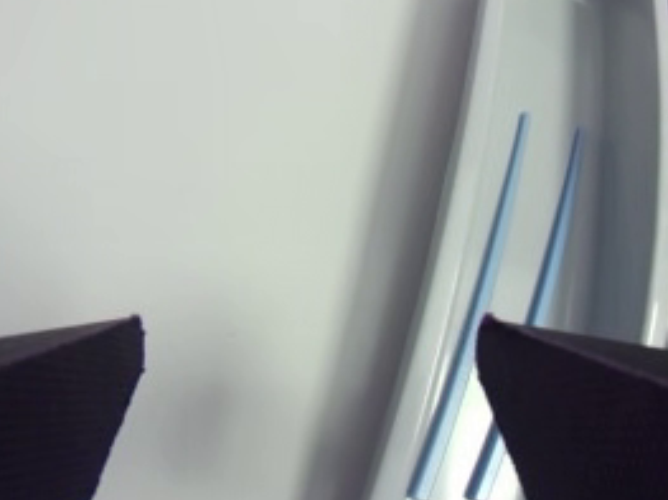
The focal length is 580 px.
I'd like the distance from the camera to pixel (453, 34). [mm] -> 272 mm
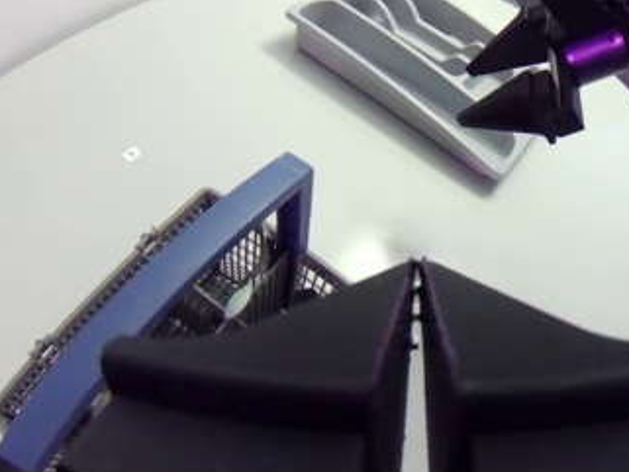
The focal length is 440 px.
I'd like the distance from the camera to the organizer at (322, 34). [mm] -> 524 mm
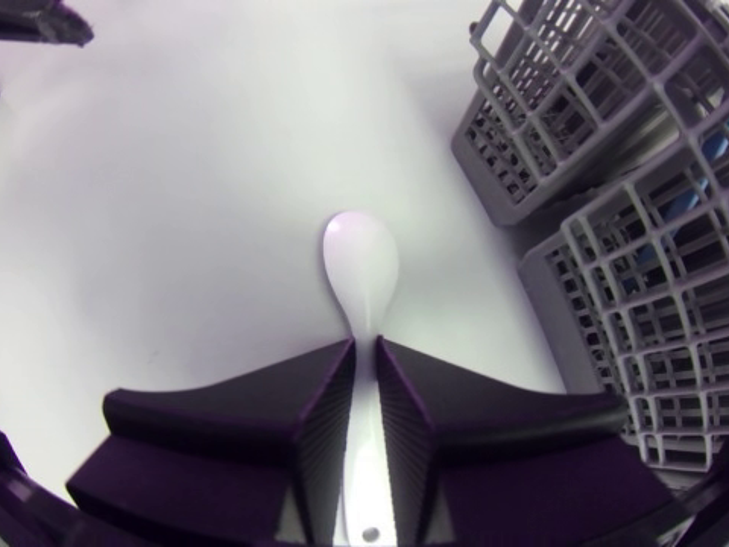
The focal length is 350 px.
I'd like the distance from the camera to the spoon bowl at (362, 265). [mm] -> 122 mm
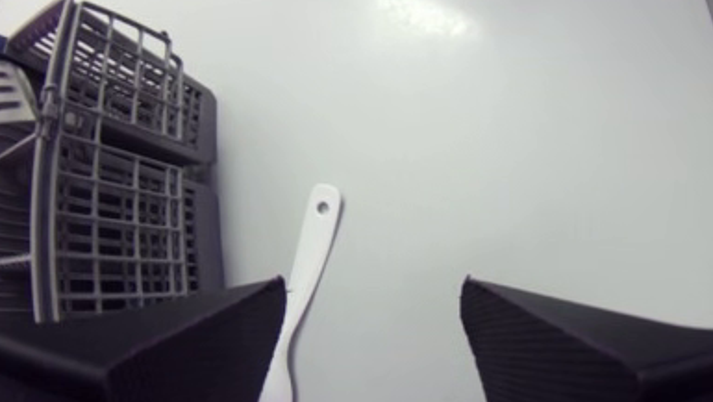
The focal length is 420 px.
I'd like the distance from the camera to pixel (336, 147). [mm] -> 212 mm
